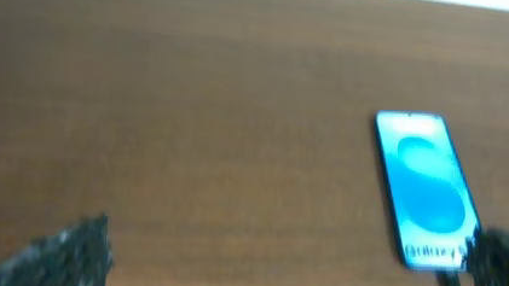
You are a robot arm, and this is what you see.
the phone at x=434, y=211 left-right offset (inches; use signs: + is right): 4.6
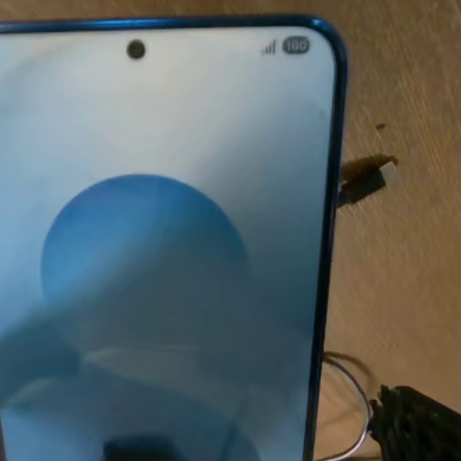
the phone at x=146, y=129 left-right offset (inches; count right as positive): -0.2
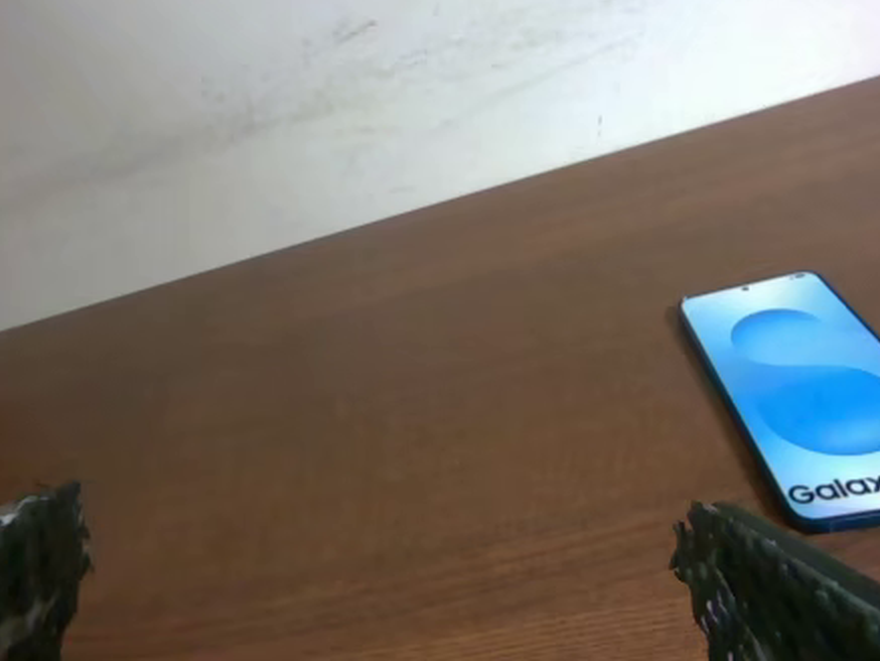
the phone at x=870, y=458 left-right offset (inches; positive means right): 7.4
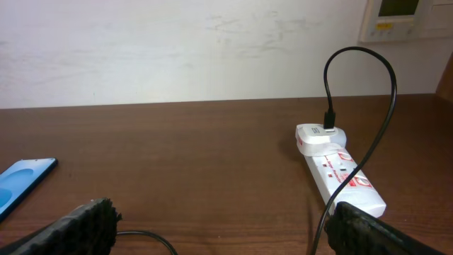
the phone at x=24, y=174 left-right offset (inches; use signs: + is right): -13.0
